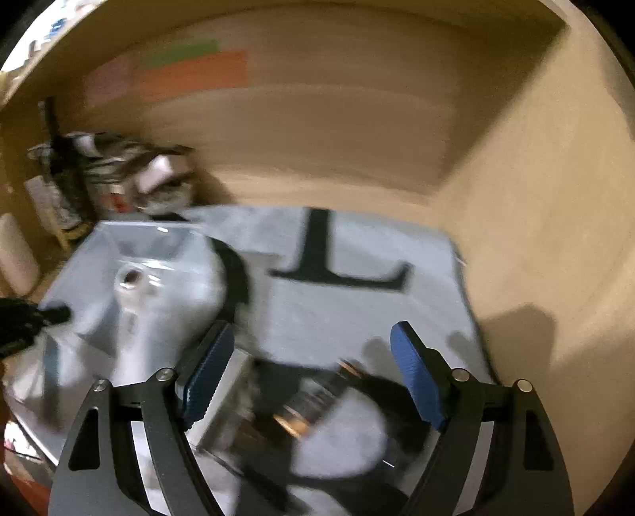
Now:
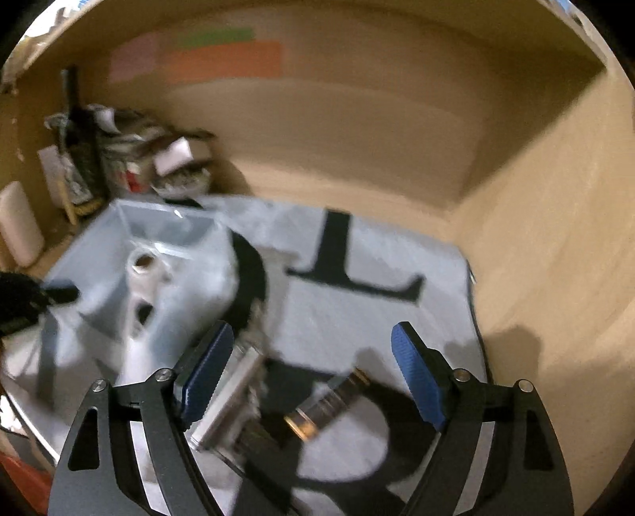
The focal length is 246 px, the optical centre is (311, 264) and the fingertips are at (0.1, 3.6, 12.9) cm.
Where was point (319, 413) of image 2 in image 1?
[311, 410]
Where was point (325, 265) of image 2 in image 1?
[308, 263]
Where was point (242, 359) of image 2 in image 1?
[231, 362]
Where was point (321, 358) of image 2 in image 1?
[309, 355]
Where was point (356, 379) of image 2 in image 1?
[346, 373]
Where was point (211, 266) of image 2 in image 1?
[196, 275]
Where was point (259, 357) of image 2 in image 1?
[248, 359]
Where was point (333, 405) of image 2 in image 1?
[325, 401]
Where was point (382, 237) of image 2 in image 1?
[365, 230]
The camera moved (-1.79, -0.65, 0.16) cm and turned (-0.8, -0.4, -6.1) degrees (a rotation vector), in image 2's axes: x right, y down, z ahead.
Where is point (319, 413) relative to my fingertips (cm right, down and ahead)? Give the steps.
In image 1: (311, 410)
Lens distortion: too large to triangulate
Depth by eye ≈ 16.6 cm
Right of the camera ≈ 0.7 cm
Down from the camera ≈ 11.6 cm
From the fingertips = (right, down, depth) − fingertips = (0.7, 11.6, 16.6) − (0.1, 3.6, 12.9) = (0.6, 8.0, 3.7) cm
Between the fingers? no
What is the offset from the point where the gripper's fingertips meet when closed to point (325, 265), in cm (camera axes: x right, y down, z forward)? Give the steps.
In image 1: (308, 263)
Lens distortion: small
Corrected for the turn = (308, 263) rotated by (0.8, 0.4, 6.1) degrees = (310, 259)
Parallax in x = 310 − 325 = -15 px
Pixels from centre = 310 − 311 = -1 px
Depth = (focal length × move right − pixels from centre × move ahead) / parallax = (246 × (-1.79) − (-1) × 0.16) / (-15) = (-440.34 − (-0.16)) / (-15) = -440.18 / (-15) = 29.3 cm
Right of the camera = (x − centre x) × depth / focal length = (325 − 311) × 29.3 / 246 = 1.7 cm
Down from the camera = (y − centre y) × depth / focal length = (265 − 264) × 29.3 / 246 = 0.1 cm
From the fingertips = (right, down, depth) − fingertips = (1.7, 0.1, 29.3) − (0.1, 3.6, 12.9) = (1.6, -3.5, 16.4) cm
Between the fingers? no
